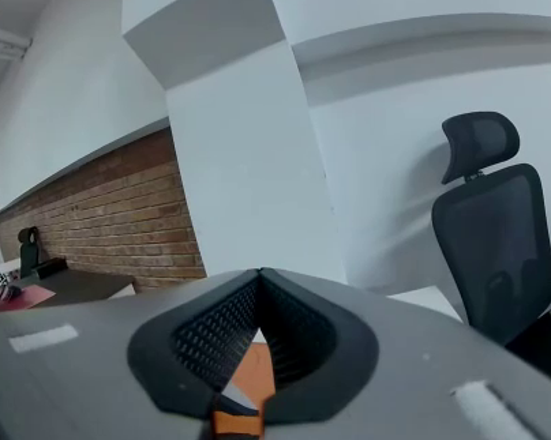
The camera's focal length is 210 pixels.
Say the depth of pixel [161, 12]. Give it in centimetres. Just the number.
29.6
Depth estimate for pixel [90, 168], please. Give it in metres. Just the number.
0.915
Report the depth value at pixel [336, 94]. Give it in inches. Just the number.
23.0
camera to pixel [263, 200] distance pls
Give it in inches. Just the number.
21.5
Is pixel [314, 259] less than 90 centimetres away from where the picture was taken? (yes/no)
yes
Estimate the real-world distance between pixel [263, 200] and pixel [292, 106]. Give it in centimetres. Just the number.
25.6
